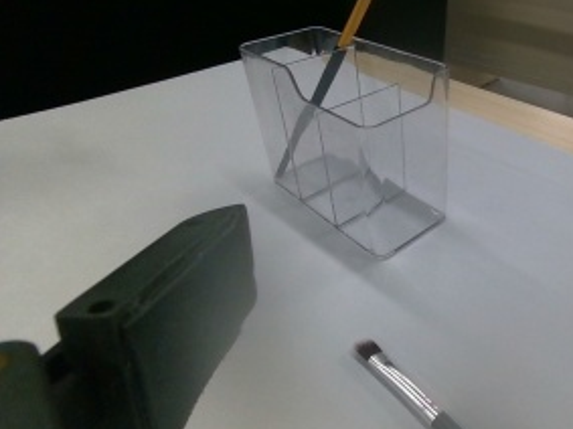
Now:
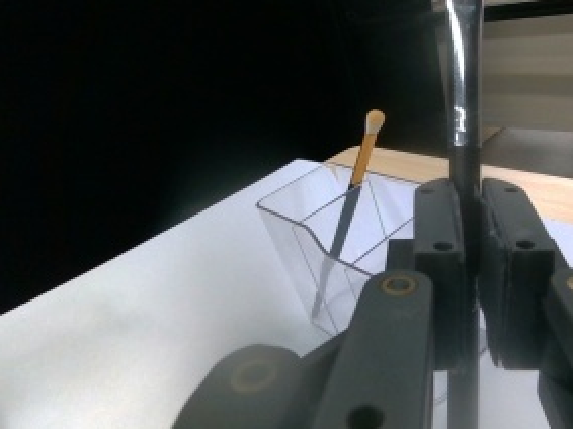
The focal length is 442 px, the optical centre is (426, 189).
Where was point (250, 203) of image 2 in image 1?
[230, 76]
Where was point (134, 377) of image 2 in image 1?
[93, 201]
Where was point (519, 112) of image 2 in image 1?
[516, 62]
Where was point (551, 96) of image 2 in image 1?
[551, 52]
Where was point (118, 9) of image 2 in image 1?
out of view
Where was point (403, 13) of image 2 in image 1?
out of view
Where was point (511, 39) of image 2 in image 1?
out of view
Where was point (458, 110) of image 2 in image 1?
moved
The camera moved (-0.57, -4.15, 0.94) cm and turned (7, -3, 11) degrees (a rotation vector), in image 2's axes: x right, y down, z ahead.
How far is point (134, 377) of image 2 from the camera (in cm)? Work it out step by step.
Same point in image 1: (93, 201)
Lens distortion: small
Corrected for the turn = (93, 201) rotated by (-7, 3, -11) degrees = (135, 314)
Disparity in y = 314 − 377 = -63 px
Pixels from centre = 314 − 189 = 125 px
Depth = (focal length × move down − pixels from centre × move ahead) ÷ disparity = (442 × (-4.15) − 125 × 0.94) ÷ (-63) = (-1834.3 − 117.5) ÷ (-63) = -1951.8 ÷ (-63) = 31.0 cm
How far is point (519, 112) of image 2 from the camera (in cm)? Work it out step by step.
Same point in image 1: (516, 62)
Lens distortion: small
Corrected for the turn = (516, 62) rotated by (-7, 3, -11) degrees = (517, 101)
Disparity in y = 101 − 112 = -11 px
Pixels from centre = 101 − 189 = -88 px
Depth = (focal length × move down − pixels from centre × move ahead) ÷ disparity = (442 × (-4.15) − (-88) × 0.94) ÷ (-11) = (-1834.3 − (-82.72)) ÷ (-11) = -1751.58 ÷ (-11) = 159.2 cm
